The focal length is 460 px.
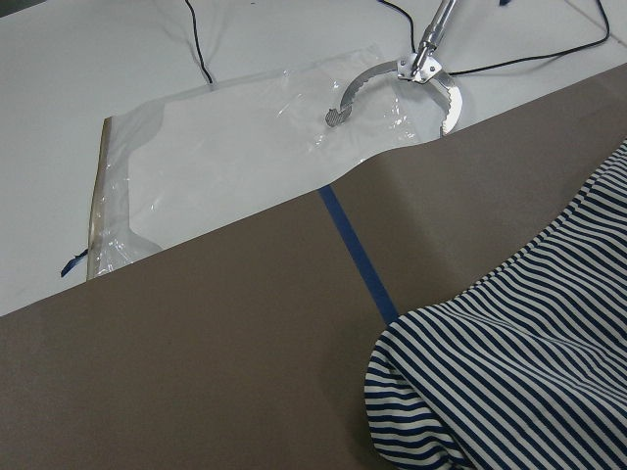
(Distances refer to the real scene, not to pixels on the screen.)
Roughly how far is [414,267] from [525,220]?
0.277 ft

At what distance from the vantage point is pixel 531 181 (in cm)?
33.0

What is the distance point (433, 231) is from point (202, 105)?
1.238ft

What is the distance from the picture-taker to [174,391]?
0.291 metres

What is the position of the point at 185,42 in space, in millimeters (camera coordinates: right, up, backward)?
(-186, 284, -662)

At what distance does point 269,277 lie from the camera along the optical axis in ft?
1.057

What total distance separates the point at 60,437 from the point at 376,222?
0.251m

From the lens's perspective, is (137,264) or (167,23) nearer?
(137,264)

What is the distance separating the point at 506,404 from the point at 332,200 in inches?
7.14

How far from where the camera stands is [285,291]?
1.033 ft

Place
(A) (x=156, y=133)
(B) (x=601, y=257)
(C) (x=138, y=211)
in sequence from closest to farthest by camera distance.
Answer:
1. (B) (x=601, y=257)
2. (C) (x=138, y=211)
3. (A) (x=156, y=133)

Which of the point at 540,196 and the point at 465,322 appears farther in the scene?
the point at 540,196

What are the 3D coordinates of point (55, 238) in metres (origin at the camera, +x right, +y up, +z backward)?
(-0.289, -0.001, -0.508)

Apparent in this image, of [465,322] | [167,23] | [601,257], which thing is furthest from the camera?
[167,23]

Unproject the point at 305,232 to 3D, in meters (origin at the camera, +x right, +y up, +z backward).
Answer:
(-0.006, 0.004, -0.337)

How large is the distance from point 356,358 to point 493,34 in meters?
0.484

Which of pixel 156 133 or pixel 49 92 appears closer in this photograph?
pixel 156 133

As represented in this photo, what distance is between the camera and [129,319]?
0.322 metres

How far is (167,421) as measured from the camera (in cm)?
28.2

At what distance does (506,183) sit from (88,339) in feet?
1.044

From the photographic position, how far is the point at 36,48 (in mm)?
715

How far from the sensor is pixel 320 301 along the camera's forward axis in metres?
0.307

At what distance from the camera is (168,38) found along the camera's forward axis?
674 mm
